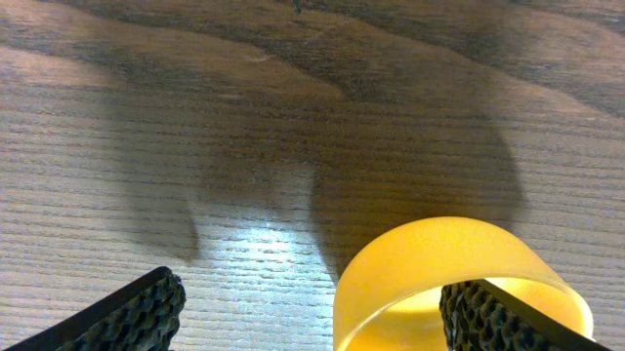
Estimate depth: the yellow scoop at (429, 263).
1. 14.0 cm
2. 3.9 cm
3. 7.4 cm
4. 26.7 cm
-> 3.
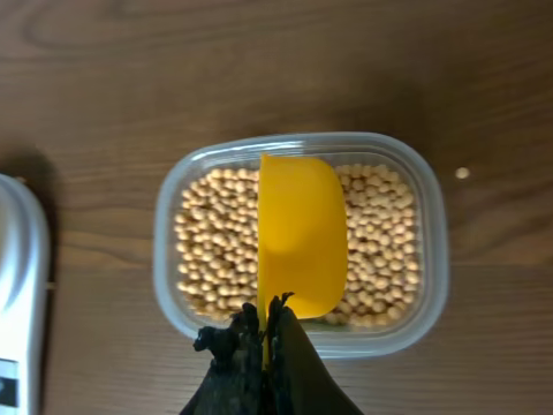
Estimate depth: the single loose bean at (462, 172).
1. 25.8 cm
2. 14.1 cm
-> 1.
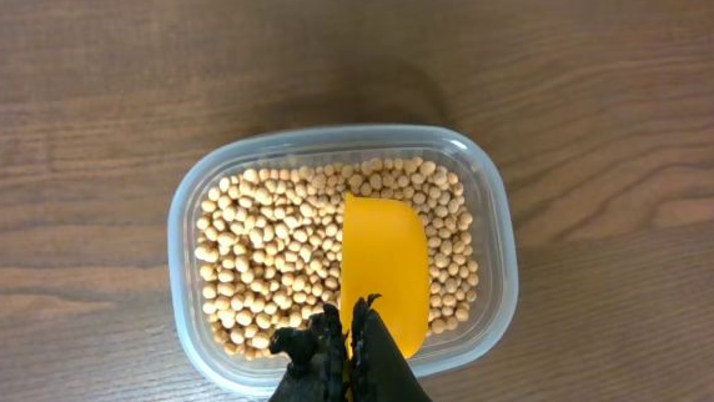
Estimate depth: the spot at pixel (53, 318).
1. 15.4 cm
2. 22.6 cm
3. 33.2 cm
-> 2.
